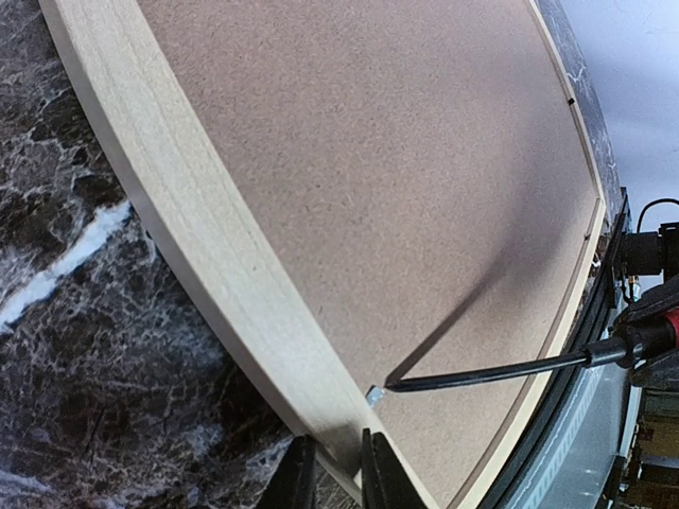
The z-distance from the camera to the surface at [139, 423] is 8 centimetres.
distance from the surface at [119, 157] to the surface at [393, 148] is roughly 9 centimetres
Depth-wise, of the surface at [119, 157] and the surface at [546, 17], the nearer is the surface at [119, 157].
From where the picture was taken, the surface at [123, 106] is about 7 centimetres away.
